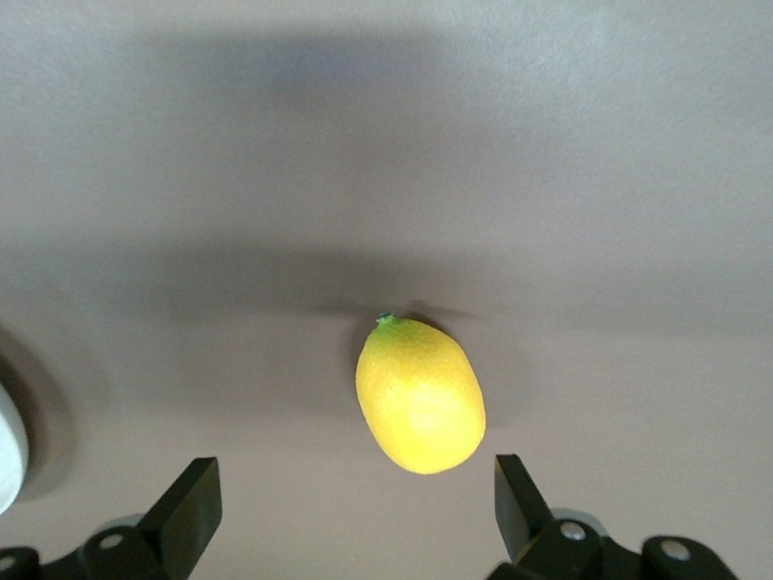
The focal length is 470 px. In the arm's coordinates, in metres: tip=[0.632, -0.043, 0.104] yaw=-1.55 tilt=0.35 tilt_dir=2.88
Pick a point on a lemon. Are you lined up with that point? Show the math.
Lemon: at (419, 398)
Going straight down, the gripper lands at: (379, 355)
Error right in the picture: about 0.020 m
Error up in the picture: about -0.013 m
Picture right, in the arm's axes = (cos(yaw), sin(yaw)) = (cos(-1.55), sin(-1.55)) = (0.021, -1.000)
Picture up, in the arm's axes = (-sin(yaw), cos(yaw)) = (1.000, 0.021)
Move = error right * picture right + error up * picture up = 0.020 * (0.021, -1.000) + (-0.013) * (1.000, 0.021) = (-0.013, -0.020) m
New position = tip + move = (0.632, -0.043) + (-0.013, -0.020) = (0.619, -0.063) m
Length of the move = sqrt((-0.013)^2 + (-0.020)^2) = 0.024 m
Lined up (within 0.02 m)? 0.024 >= 0.02, so no
